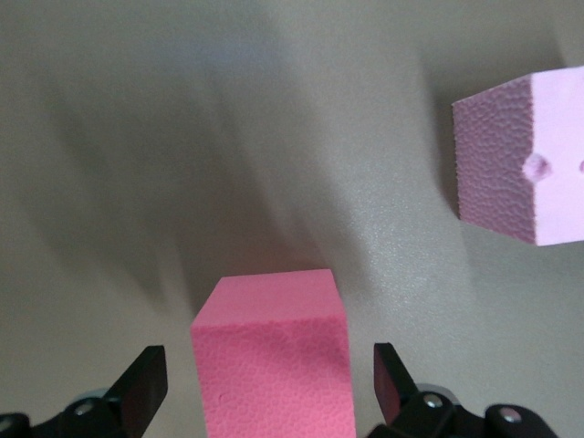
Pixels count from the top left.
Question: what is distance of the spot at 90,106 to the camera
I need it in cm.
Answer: 17.3

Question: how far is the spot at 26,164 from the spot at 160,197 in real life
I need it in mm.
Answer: 70

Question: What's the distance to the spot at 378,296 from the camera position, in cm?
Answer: 18.8

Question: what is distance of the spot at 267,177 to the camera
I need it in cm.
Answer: 17.8

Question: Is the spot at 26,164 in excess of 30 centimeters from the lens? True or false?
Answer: False

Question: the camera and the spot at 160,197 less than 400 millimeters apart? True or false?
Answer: True

